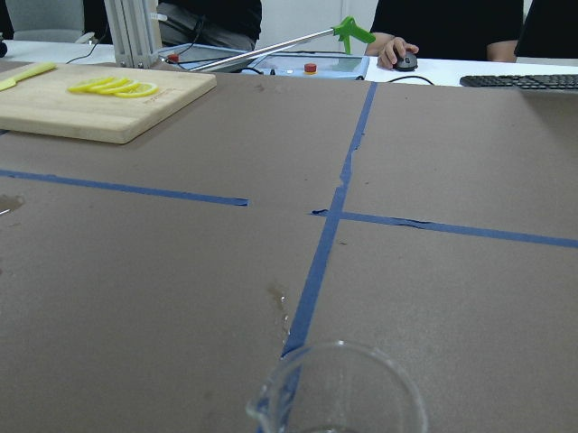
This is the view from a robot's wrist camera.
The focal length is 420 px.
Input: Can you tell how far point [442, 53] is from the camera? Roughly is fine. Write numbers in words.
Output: One hundred thirty-seven centimetres
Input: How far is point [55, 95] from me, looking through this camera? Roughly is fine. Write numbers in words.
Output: Fifty-four centimetres
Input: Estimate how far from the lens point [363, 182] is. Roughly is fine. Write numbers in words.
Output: Thirty-eight centimetres
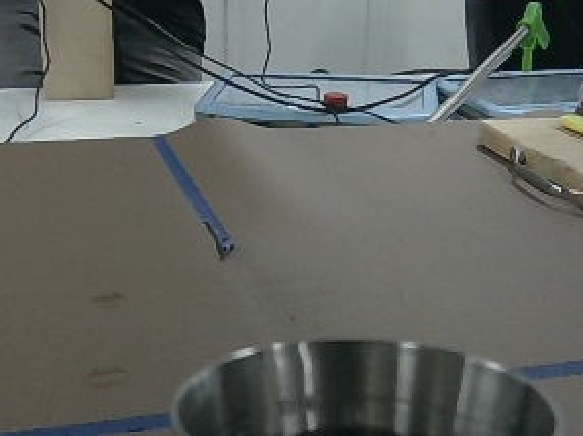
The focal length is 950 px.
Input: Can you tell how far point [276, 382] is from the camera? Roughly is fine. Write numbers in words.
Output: Fourteen centimetres
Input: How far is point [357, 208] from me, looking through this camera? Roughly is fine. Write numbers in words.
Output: Fifty-eight centimetres
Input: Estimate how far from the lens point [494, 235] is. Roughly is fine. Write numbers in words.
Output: Fifty-four centimetres
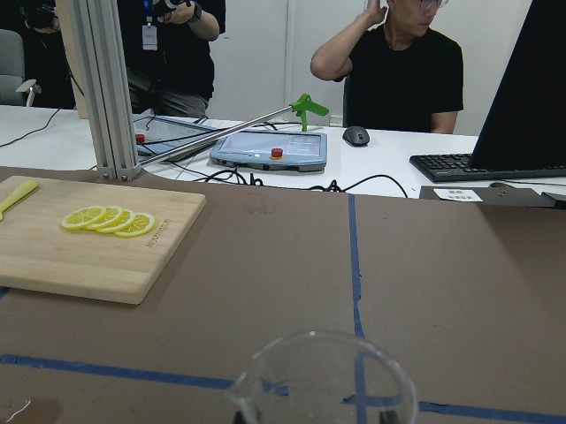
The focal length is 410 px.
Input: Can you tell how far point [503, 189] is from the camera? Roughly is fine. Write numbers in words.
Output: Eighty-three centimetres
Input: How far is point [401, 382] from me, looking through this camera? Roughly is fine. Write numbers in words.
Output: Thirty-seven centimetres
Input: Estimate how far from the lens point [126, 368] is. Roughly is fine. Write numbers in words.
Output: Thirty-eight centimetres
